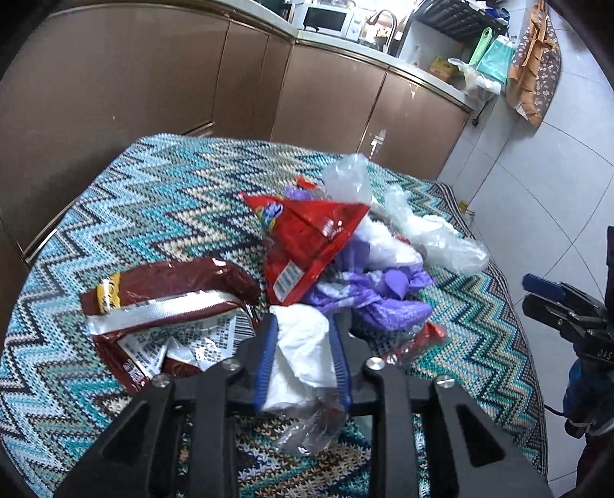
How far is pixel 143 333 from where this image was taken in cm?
10.0

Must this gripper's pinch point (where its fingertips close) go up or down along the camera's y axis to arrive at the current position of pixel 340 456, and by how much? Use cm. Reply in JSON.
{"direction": "down", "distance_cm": 8.3}

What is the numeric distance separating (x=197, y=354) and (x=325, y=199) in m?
0.124

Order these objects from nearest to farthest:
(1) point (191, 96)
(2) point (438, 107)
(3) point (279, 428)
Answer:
(3) point (279, 428) → (1) point (191, 96) → (2) point (438, 107)

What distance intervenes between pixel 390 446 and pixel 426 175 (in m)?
1.289

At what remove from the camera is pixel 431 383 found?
0.065 meters

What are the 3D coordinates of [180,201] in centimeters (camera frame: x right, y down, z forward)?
(-12.6, -5.8, 21.3)

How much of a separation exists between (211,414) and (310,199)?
13.9 centimetres

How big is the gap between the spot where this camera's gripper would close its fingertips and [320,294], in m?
0.022

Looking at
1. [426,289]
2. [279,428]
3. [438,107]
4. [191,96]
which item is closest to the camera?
[279,428]

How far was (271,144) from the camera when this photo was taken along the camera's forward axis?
0.342m

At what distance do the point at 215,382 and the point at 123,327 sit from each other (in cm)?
6.8

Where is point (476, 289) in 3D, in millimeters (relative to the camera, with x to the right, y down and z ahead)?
(223, 40, 243)

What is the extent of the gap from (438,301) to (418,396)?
0.183m

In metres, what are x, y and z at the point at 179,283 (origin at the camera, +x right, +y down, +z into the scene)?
(-0.072, 0.015, 0.123)

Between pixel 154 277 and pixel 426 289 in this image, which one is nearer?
pixel 154 277

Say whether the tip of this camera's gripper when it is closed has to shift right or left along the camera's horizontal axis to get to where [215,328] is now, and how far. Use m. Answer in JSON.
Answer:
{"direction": "left", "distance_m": 0.050}

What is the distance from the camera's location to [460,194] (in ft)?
2.981

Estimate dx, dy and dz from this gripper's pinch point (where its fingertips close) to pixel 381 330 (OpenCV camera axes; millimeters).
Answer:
(51, 12, 12)

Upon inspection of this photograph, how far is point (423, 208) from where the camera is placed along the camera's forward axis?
0.348 m

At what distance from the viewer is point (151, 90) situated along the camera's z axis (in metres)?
0.269

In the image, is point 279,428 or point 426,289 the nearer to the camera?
point 279,428

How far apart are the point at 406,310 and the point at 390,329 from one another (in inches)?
0.64

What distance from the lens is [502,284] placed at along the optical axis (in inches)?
10.32

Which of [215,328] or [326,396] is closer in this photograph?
[326,396]

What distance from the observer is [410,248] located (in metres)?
0.184

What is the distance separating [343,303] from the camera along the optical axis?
0.470 feet
